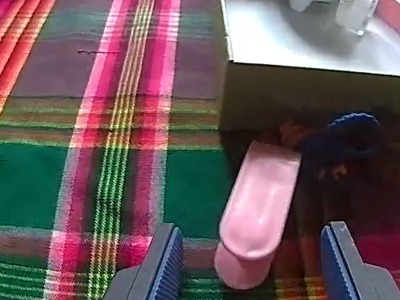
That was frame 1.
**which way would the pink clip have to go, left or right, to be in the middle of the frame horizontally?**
left

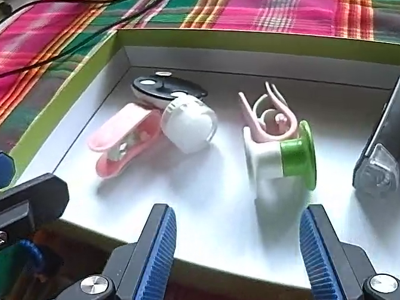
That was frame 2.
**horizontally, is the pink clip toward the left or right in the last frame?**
left

